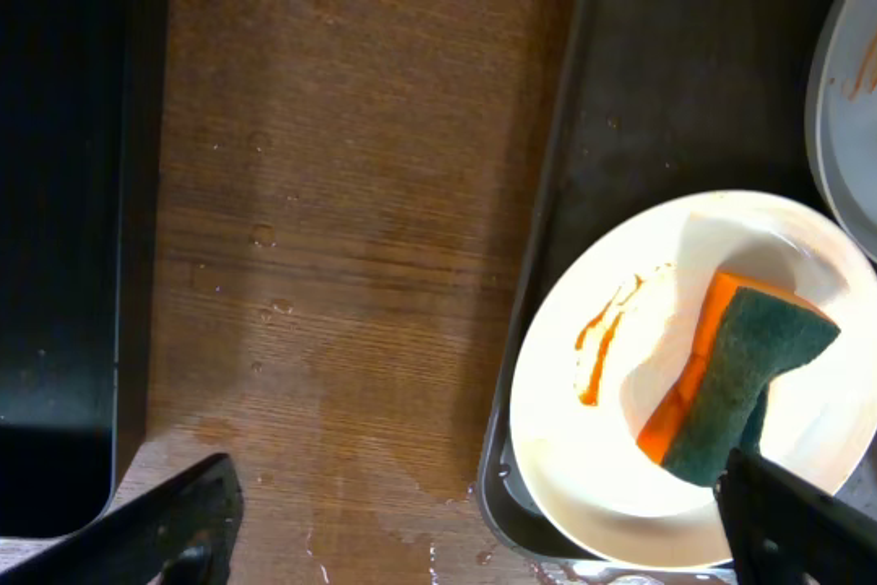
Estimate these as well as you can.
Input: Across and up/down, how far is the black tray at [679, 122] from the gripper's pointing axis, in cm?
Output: 9cm right / 4cm up
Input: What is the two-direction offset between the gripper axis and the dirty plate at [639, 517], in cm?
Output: 8cm right / 16cm down
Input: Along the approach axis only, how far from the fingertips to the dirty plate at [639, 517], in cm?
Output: 13cm
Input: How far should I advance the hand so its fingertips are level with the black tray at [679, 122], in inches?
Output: 7in
